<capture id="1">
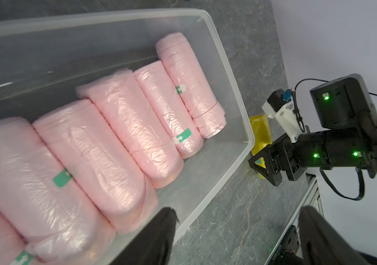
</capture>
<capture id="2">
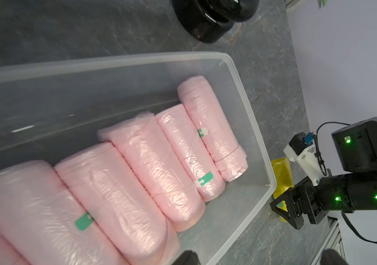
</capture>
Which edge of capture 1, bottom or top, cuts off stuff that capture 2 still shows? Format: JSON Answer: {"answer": "top"}
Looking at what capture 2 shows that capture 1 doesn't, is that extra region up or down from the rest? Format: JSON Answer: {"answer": "up"}
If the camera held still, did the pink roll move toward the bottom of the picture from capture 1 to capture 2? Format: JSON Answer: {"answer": "yes"}
